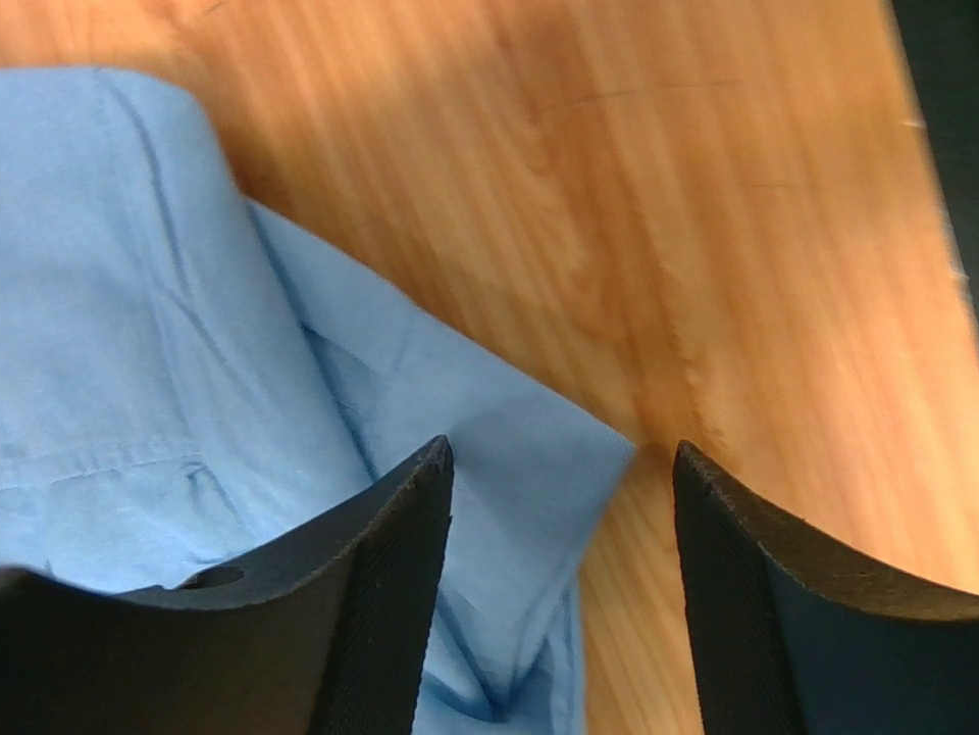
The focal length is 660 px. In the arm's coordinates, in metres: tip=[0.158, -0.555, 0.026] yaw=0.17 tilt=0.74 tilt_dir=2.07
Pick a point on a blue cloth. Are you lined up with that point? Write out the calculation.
Blue cloth: pixel (176, 376)
Where the gripper would land, going straight down: (566, 453)
Error right in the image: about -0.094 m
Error up in the image: about 0.015 m
Image right, in the arm's axes = (cos(yaw), sin(yaw)) = (cos(0.17), sin(0.17)) = (0.986, 0.169)
Image up, in the arm's axes = (-sin(yaw), cos(yaw)) = (-0.169, 0.986)
Move = error right * image right + error up * image up = -0.094 * (0.986, 0.169) + 0.015 * (-0.169, 0.986) = (-0.095, -0.001) m
Goal = tip + move = (0.158, -0.555) + (-0.095, -0.001) = (0.063, -0.556) m
Distance to move = sqrt((-0.095)^2 + (-0.001)^2) = 0.095 m
Lined up (within 0.02 m)? 0.095 >= 0.02, so no
